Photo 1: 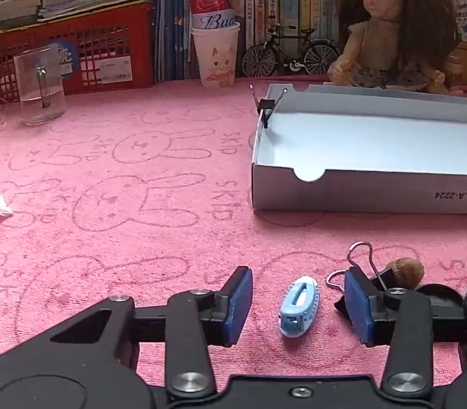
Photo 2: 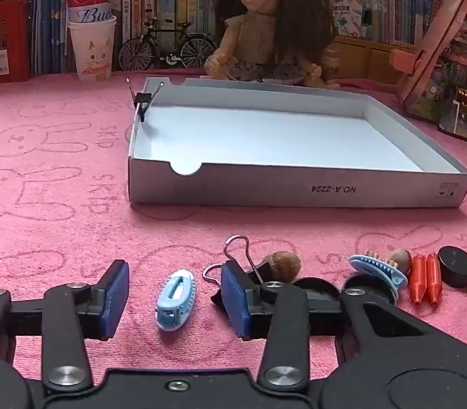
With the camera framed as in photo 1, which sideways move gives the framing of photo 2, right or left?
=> right
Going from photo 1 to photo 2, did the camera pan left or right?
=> right
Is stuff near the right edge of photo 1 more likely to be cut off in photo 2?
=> no
